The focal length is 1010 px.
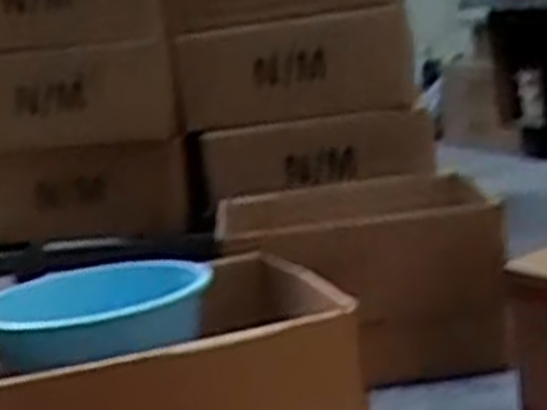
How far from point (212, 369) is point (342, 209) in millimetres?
1315

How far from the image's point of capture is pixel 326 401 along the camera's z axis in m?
1.479

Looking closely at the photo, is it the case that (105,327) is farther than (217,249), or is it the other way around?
(217,249)

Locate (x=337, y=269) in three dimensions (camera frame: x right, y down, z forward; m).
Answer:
(0.138, 0.140, 2.169)

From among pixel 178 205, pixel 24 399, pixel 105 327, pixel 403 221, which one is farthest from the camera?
pixel 178 205

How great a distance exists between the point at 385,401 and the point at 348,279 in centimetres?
28.3

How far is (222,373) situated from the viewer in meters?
1.416

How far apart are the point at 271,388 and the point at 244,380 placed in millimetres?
43

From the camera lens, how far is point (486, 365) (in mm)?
2136

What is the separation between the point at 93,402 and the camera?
137.4 cm

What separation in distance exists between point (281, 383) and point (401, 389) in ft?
2.464

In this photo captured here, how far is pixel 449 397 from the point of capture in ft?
6.886

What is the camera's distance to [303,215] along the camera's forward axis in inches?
107.58

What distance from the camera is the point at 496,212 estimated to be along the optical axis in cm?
212.9

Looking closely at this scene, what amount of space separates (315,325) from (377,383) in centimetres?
79.6

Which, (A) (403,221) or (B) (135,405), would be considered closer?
(B) (135,405)

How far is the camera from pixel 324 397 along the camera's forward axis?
147.8cm

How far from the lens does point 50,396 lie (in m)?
1.350

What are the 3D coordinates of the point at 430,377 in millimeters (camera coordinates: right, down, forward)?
(339, 372, 2172)

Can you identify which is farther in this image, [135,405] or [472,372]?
[472,372]

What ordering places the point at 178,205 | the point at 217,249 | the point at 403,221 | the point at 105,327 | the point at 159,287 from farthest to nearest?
the point at 178,205, the point at 217,249, the point at 403,221, the point at 159,287, the point at 105,327

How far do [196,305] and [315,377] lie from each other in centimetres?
24.2

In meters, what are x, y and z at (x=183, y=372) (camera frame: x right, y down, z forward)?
(-0.126, 0.234, 1.402)
